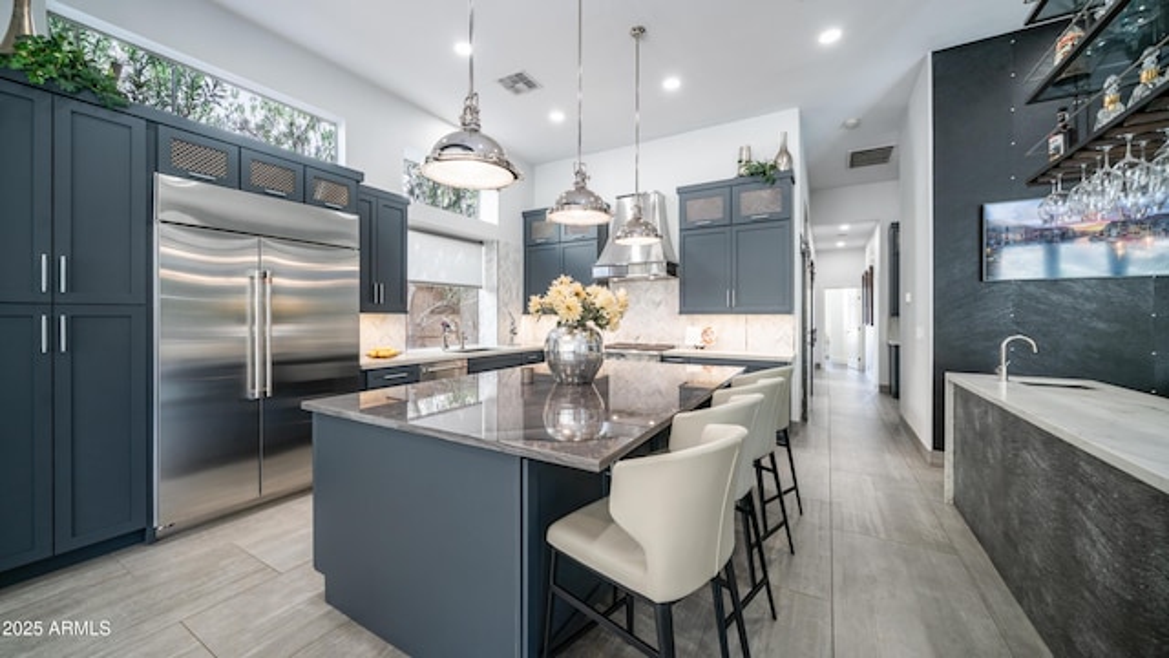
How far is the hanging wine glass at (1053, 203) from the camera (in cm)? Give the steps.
Edge pixels: (1057, 174), (1057, 225)
Actual span ≈ 29.3 cm
Span in the image = 225 - 174 = 51 px
Focal length ≈ 440 px
Depth = focal length * actual span / span in the image = 440 * 29.3 / 51 = 252.8 cm
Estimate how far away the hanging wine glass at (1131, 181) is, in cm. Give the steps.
Edge pixels: (1131, 134), (1133, 218)
Actual span ≈ 36.8 cm
Span in the image = sqrt((1133 - 1131)^2 + (218 - 134)^2) = 84 px
Depth = focal length * actual span / span in the image = 440 * 36.8 / 84 = 192.8 cm
